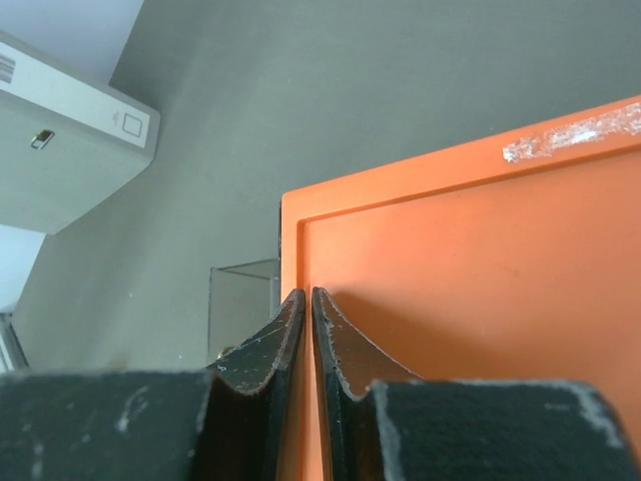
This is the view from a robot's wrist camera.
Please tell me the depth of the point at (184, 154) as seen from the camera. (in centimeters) Approximately 44.8 centimeters
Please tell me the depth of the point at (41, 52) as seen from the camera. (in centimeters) Approximately 40.4 centimeters
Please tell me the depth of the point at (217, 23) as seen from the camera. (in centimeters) Approximately 46.1 centimeters
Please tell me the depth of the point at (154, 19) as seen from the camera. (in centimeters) Approximately 55.1 centimeters
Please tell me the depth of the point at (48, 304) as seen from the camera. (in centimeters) Approximately 58.0 centimeters
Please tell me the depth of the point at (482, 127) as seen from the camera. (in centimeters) Approximately 25.9 centimeters
